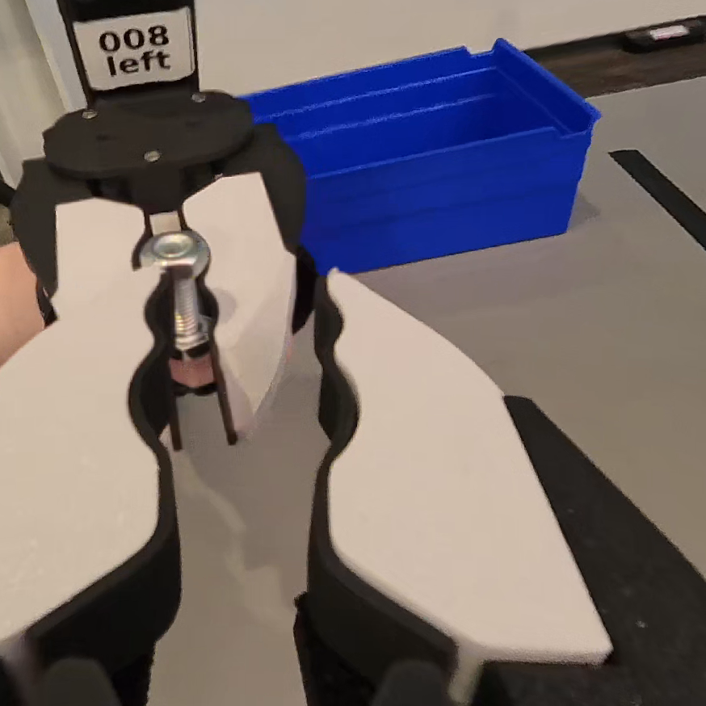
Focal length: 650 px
(1) How far is point <42, 8> from me, looking through this camera?
[A] 1.1 meters [B] 0.5 meters [C] 4.3 meters [D] 2.2 meters
Solution: D
(2) what depth is point <150, 199> at
[A] 0.2 meters [B] 0.4 meters
Solution: A
(3) Quick check: how far is point <150, 199> from point <15, 7>?
[A] 2.7 meters [B] 1.3 meters [C] 0.6 meters
Solution: A
